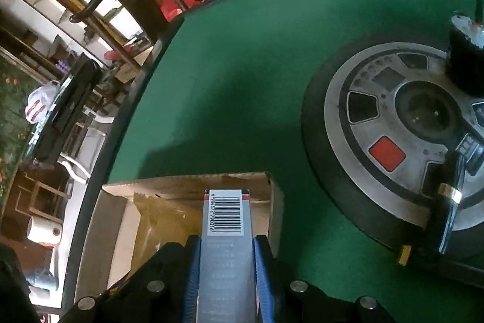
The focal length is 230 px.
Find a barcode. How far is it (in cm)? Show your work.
Position in the image: (226, 219)
Endpoints: (208, 212), (242, 212)
Span in pixels = 242 - 208 = 34 px
Physical span ≈ 1.8 cm
Depth = focal length * physical span / span in pixels = 230 * 1.8 / 34 = 12.2 cm
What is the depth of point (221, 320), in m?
0.091
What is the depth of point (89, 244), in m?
0.212
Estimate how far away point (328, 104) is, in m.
0.165
